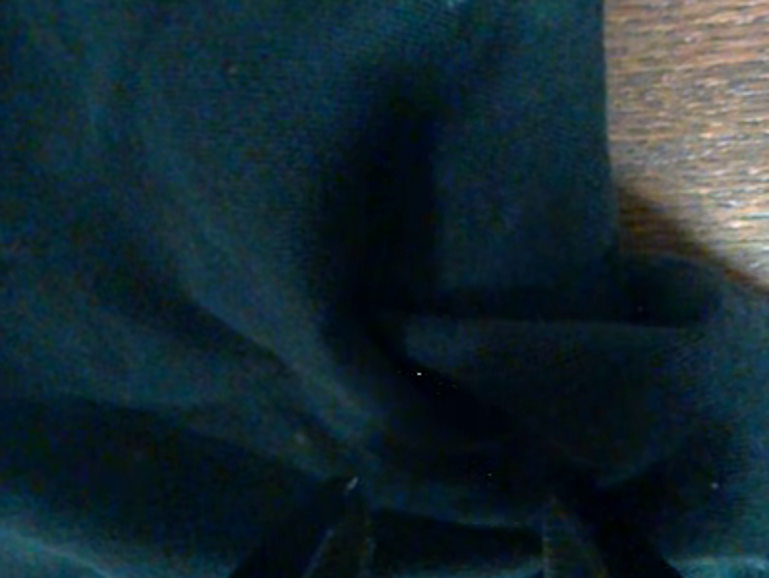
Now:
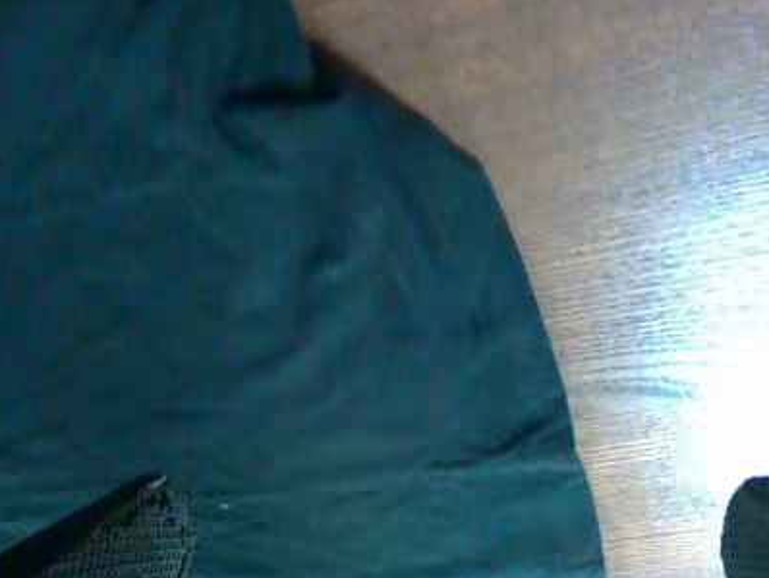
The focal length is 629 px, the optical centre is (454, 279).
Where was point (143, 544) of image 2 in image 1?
on the gripper
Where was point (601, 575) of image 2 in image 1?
out of view
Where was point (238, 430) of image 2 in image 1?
out of view
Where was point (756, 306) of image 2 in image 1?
out of view
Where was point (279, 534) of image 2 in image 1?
out of view
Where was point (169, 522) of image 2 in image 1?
on the gripper
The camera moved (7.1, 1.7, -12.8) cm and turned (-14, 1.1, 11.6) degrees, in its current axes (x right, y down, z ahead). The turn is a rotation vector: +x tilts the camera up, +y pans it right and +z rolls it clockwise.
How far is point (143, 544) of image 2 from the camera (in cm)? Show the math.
Match in image 1: it moves with the camera, so can't triangulate
Depth ≈ 8.5 cm
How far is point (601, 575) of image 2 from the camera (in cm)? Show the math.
Match in image 1: out of view, so can't triangulate
Depth ≈ 29.4 cm
